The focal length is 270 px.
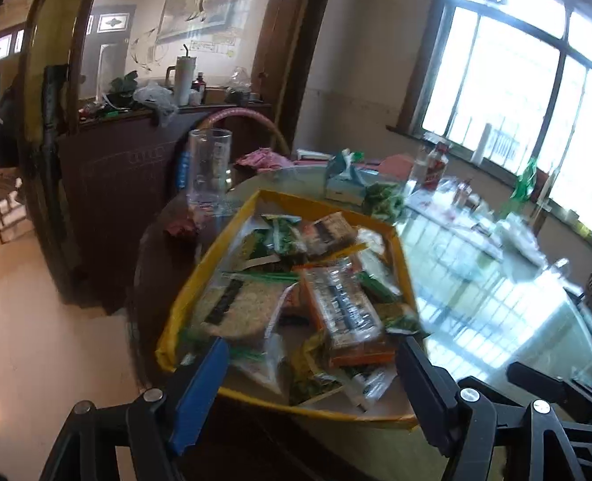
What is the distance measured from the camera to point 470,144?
138.8cm

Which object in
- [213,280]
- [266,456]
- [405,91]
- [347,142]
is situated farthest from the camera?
[347,142]

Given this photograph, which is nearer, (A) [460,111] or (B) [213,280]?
(B) [213,280]

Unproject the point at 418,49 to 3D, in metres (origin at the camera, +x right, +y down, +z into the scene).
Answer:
(0.718, -1.203, 1.248)

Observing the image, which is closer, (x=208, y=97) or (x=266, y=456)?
(x=266, y=456)

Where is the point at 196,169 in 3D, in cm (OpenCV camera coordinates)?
(-17.3, -12.6, 44.3)

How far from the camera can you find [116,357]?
32.07 inches

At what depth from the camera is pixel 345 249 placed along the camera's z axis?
0.970ft

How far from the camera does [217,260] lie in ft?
0.906

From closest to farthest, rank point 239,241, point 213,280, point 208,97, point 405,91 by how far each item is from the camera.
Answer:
point 213,280 → point 239,241 → point 208,97 → point 405,91

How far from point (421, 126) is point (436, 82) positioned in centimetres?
33.4

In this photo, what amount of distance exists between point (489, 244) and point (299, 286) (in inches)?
23.05

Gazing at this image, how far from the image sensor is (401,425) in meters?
0.146

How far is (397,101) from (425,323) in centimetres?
160.3

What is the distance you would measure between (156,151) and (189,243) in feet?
2.865

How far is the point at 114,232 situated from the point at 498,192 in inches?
78.59

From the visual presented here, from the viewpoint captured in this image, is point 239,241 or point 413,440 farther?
point 239,241

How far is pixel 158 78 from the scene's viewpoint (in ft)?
3.168

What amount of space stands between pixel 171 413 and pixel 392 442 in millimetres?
202

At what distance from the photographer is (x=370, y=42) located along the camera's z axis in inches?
54.57

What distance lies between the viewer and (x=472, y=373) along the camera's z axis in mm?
242

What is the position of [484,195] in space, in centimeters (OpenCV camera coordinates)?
(112.4, -30.2, 134.9)

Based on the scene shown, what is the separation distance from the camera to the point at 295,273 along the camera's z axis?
10.20 inches
